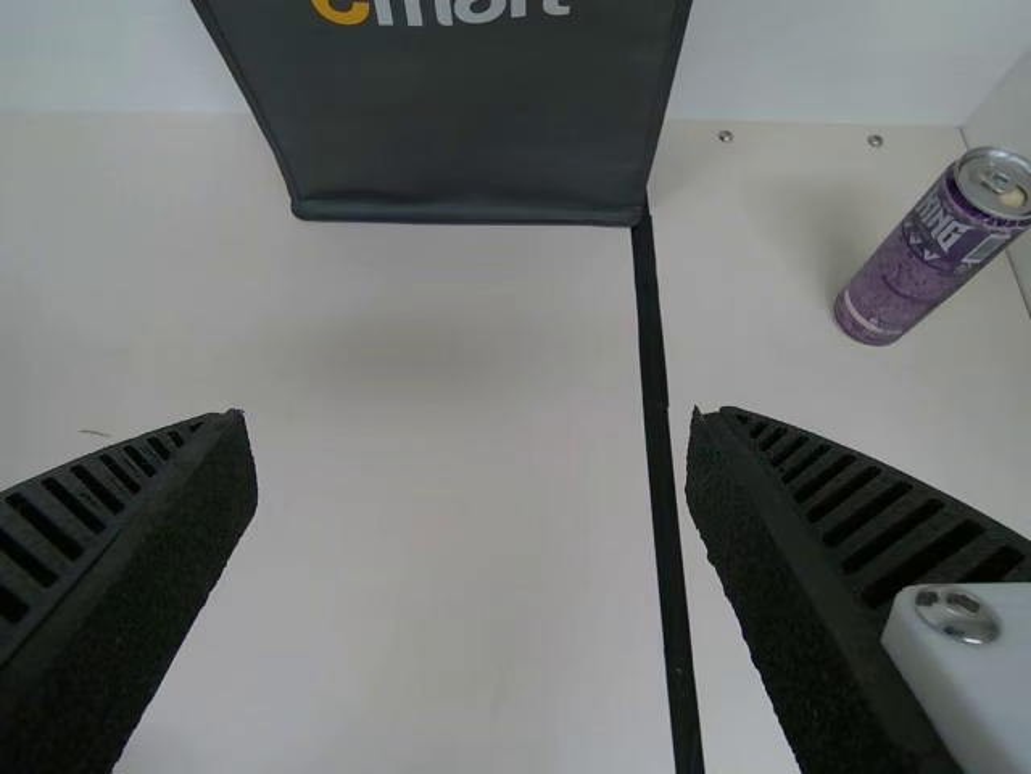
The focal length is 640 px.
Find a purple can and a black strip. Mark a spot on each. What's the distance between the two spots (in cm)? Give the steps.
Purple can: at (975, 210), depth ≈ 36.2 cm
Black strip: at (685, 724), depth ≈ 38.1 cm
Offset across the image ≈ 34.7 cm
Depth offset = 38.1 - 36.2 = 1.9 cm
Total distance = √(offset across the image² + depth offset²) = √(34.7² + 1.9²) = 34.8 cm
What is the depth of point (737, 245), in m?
0.53
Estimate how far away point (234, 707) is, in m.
0.38
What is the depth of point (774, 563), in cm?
8.0
